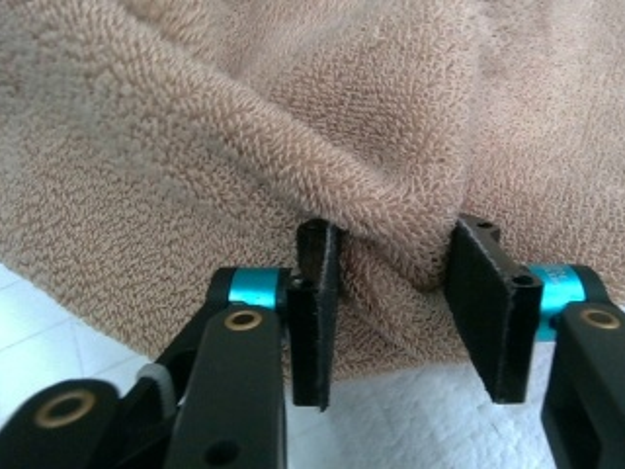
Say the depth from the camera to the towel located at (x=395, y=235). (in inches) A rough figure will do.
4 in

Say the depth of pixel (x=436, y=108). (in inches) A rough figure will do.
4 in

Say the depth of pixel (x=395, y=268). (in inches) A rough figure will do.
4 in

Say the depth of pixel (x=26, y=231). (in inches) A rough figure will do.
4 in

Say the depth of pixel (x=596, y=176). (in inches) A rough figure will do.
4 in

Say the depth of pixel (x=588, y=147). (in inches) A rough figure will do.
5 in

